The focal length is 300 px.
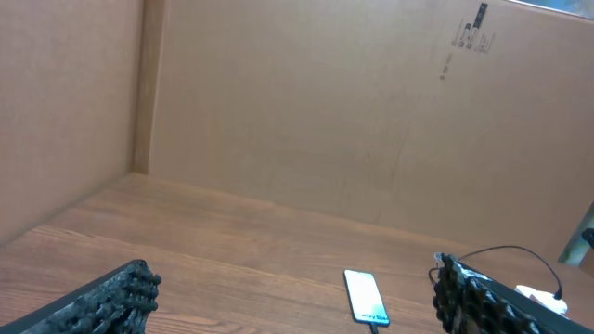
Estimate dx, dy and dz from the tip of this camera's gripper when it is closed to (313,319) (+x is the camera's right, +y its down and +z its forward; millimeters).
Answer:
(30, 263, 491)

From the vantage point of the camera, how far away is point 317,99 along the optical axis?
0.95 m

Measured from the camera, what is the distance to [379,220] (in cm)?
105.5

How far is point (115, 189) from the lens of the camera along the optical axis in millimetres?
893

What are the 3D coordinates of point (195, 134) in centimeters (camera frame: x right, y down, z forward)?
(-33.8, -10.7, 99.2)

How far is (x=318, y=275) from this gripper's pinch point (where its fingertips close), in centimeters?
66.6

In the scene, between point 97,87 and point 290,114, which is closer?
point 97,87

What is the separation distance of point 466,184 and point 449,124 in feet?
0.71

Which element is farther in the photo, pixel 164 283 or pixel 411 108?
pixel 411 108

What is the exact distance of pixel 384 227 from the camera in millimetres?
1044

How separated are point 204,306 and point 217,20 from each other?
0.77 m

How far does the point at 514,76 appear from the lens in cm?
90.3

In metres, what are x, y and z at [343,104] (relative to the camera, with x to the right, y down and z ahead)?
(0.143, -0.199, 0.948)

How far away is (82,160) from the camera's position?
30.97 inches

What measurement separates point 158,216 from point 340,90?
0.64 meters

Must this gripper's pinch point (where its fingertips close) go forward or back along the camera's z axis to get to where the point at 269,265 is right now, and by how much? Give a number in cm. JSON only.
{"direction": "forward", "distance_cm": 61.6}

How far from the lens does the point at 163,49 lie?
3.026ft

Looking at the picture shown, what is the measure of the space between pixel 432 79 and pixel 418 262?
54.9 centimetres

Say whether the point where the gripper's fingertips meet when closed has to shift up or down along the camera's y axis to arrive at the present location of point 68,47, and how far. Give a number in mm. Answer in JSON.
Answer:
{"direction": "up", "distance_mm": 300}

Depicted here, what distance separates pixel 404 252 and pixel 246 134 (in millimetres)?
614

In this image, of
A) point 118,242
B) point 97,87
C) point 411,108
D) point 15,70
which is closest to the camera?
point 15,70

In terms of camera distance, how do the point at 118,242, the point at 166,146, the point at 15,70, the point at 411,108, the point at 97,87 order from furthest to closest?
the point at 166,146 > the point at 411,108 > the point at 97,87 > the point at 118,242 > the point at 15,70

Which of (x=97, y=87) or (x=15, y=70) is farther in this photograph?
(x=97, y=87)

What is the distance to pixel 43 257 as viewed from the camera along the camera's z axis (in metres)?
0.59

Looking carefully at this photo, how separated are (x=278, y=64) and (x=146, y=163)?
56.2 centimetres

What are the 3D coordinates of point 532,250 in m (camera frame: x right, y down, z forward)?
(0.831, 0.296, 1.059)

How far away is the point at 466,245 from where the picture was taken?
1.05m
